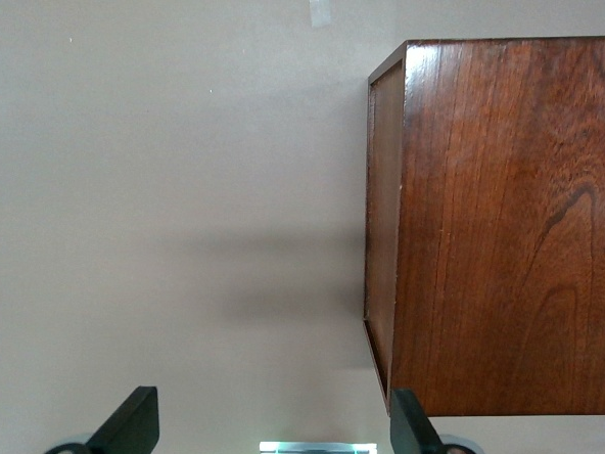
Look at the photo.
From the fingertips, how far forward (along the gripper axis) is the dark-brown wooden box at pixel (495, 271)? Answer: 191mm
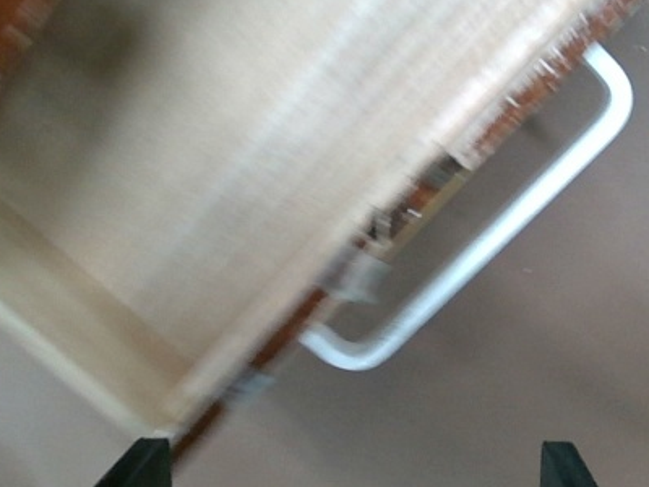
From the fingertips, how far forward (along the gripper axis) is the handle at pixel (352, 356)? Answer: 105mm
